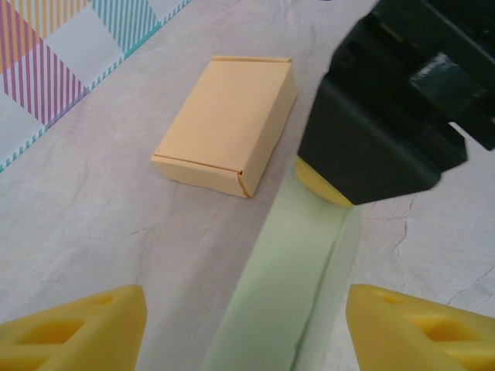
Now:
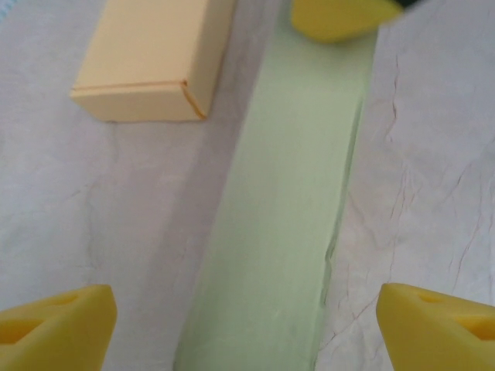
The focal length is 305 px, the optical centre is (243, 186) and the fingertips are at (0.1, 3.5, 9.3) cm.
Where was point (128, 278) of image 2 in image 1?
[161, 316]
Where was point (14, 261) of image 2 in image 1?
[75, 277]
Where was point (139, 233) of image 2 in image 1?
[178, 279]
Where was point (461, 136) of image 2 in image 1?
[457, 265]
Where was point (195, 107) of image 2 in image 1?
[244, 189]
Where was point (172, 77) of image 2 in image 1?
[232, 167]
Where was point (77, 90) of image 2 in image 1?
[157, 156]
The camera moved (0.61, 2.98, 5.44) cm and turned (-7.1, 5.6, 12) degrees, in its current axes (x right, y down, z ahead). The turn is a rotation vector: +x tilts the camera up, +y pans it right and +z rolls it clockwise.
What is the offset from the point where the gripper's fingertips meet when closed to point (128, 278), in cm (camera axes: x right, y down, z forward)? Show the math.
Same point in image 1: (161, 316)
Lens distortion: small
Without the rotation = (161, 316) rotated by (7.1, -5.6, -12) degrees = (158, 293)
Parallax in x = 158 - 128 = 30 px
Pixels from centre = 158 - 243 = -85 px
Depth = (focal length · move right - pixels from centre · move ahead) / parallax = (305 · 0.61 - (-85) · 5.44) / 30 = (186.05 - (-462.4)) / 30 = 648.45 / 30 = 21.6 cm
Right of the camera = (x - centre x) · depth / focal length = (128 - 243) · 21.6 / 305 = -8.1 cm
Down from the camera = (y - centre y) · depth / focal length = (278 - 186) · 21.6 / 305 = 6.5 cm
Offset = (right, down, depth) - fingertips = (-8.1, 6.5, 21.6) - (0.1, 3.5, 9.3) = (-8.2, 3.0, 12.3) cm
Between the fingers? no
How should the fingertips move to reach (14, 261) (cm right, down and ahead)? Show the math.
Same point in image 1: (75, 277)
Lens distortion: small
Without the rotation = (75, 277) rotated by (7.1, -5.6, -12) degrees = (61, 278)
Parallax in x = 61 - 14 = 47 px
Pixels from centre = 61 - 243 = -182 px
Depth = (focal length · move right - pixels from centre · move ahead) / parallax = (305 · 0.61 - (-182) · 5.44) / 47 = (186.05 - (-990.08)) / 47 = 1176.13 / 47 = 25.0 cm
Right of the camera ≈ -19.0 cm
Down from the camera ≈ 6.3 cm
Offset = (right, down, depth) - fingertips = (-19.0, 6.3, 25.0) - (0.1, 3.5, 9.3) = (-19.1, 2.8, 15.7) cm
Between the fingers? no
